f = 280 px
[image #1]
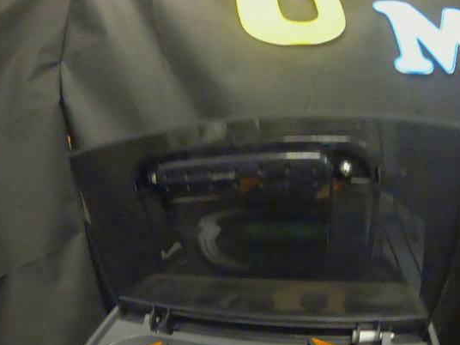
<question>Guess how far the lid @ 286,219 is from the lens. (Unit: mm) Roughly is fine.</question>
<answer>211</answer>
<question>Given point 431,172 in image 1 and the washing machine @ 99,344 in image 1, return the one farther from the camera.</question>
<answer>washing machine @ 99,344 in image 1</answer>
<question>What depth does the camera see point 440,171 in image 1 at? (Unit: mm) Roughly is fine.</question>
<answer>170</answer>
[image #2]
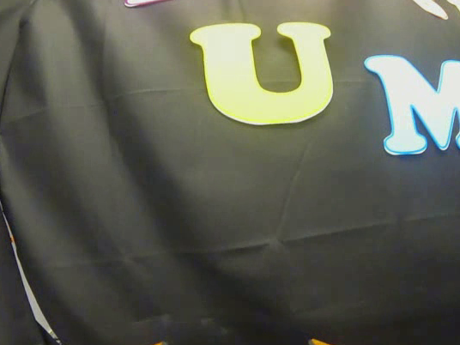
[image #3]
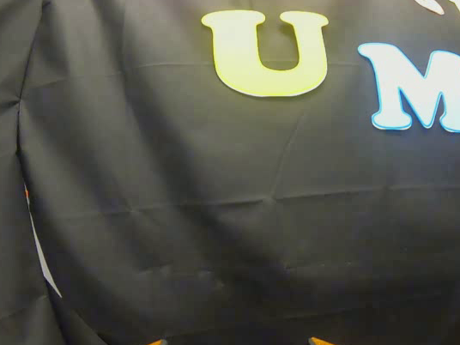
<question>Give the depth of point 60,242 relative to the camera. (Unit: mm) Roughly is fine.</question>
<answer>473</answer>
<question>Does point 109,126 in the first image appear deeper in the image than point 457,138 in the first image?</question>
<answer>Yes</answer>
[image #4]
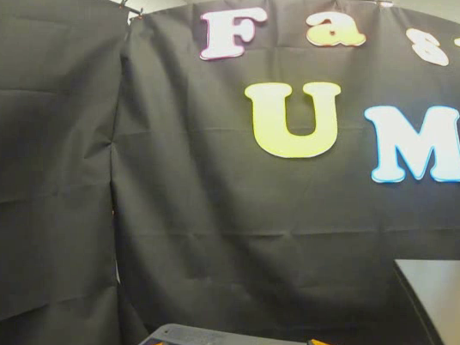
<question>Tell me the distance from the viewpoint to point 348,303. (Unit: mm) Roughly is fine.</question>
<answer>420</answer>
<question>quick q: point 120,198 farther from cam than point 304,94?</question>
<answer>Yes</answer>
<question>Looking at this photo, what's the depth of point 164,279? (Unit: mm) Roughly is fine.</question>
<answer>521</answer>
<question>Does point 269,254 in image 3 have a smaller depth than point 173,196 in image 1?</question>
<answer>No</answer>
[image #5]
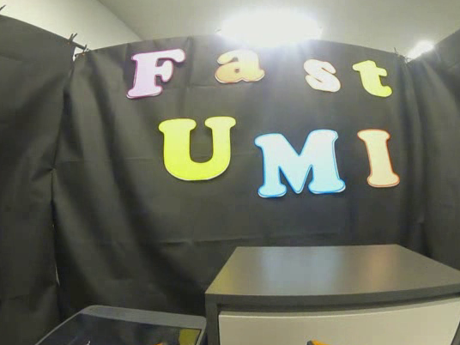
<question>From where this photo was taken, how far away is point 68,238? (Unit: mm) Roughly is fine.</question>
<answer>510</answer>
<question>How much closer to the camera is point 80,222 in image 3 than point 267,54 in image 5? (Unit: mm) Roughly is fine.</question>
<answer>80</answer>
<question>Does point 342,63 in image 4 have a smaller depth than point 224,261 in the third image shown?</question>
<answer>Yes</answer>
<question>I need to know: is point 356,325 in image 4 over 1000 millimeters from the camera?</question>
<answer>No</answer>
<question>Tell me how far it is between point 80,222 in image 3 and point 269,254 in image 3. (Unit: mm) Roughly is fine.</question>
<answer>384</answer>
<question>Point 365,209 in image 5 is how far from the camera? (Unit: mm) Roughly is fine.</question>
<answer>490</answer>
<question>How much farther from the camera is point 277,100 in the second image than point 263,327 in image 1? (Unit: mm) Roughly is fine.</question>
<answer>355</answer>
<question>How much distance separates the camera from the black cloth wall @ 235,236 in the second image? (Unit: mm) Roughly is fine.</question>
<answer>558</answer>
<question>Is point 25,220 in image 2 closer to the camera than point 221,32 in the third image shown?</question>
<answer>Yes</answer>
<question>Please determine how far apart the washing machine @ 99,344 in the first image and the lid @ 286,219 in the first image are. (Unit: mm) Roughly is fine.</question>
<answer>264</answer>
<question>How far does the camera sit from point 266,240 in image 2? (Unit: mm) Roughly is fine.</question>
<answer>561</answer>
